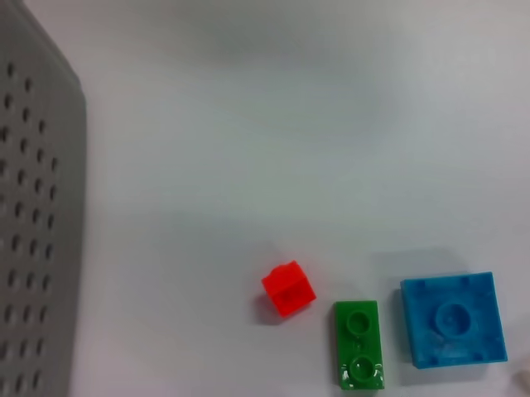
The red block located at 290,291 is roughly 0.015 meters across.
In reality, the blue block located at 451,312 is 0.032 meters wide.
